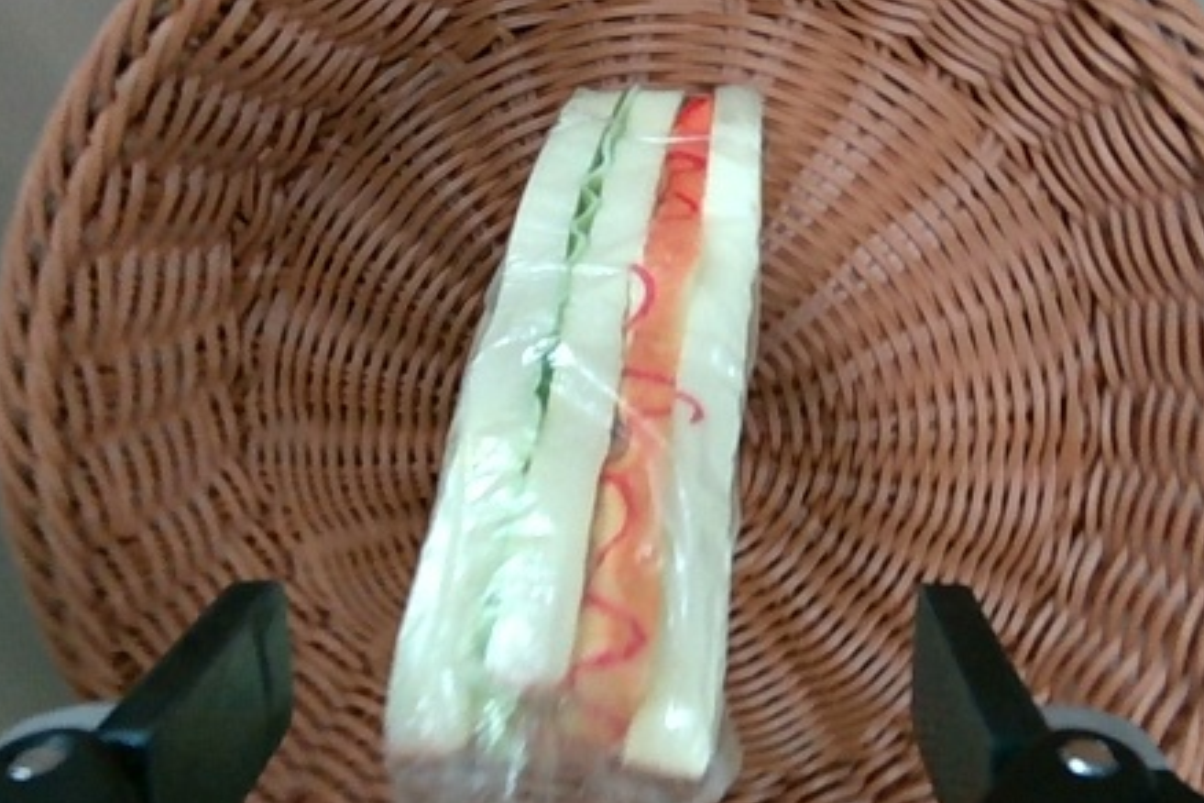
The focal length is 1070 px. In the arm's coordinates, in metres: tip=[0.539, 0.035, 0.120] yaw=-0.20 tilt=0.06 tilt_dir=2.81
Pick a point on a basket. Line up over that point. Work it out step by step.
Basket: at (1040, 273)
Where the gripper would land: (612, 593)
Gap right in the picture: about 0.092 m
Gap up in the picture: about 0.032 m
Picture right, in the arm's axes = (cos(yaw), sin(yaw)) = (cos(-0.20), sin(-0.20)) = (0.980, -0.199)
Picture up, in the arm's axes = (-sin(yaw), cos(yaw)) = (0.199, 0.980)
Move = gap right * picture right + gap up * picture up = 0.092 * (0.980, -0.199) + 0.032 * (0.199, 0.980) = (0.097, 0.013) m
Goal = tip + move = (0.539, 0.035) + (0.097, 0.013) = (0.636, 0.048) m
Distance to move = sqrt(0.097^2 + 0.013^2) = 0.098 m
Lined up before the move (within 0.02 m)? 0.098 >= 0.02, so no
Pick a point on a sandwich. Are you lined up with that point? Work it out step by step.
Sandwich: at (614, 411)
Where the gripper would land: (612, 593)
Gap right in the picture: about -0.002 m
Gap up in the picture: about 0.021 m
Picture right, in the arm's axes = (cos(yaw), sin(yaw)) = (cos(-0.20), sin(-0.20)) = (0.980, -0.199)
Picture up, in the arm's axes = (-sin(yaw), cos(yaw)) = (0.199, 0.980)
Move = gap right * picture right + gap up * picture up = -0.002 * (0.980, -0.199) + 0.021 * (0.199, 0.980) = (0.002, 0.021) m
Goal = tip + move = (0.539, 0.035) + (0.002, 0.021) = (0.541, 0.056) m
Distance to move = sqrt(0.002^2 + 0.021^2) = 0.021 m
Lined up (within 0.02 m)? 0.021 >= 0.02, so no
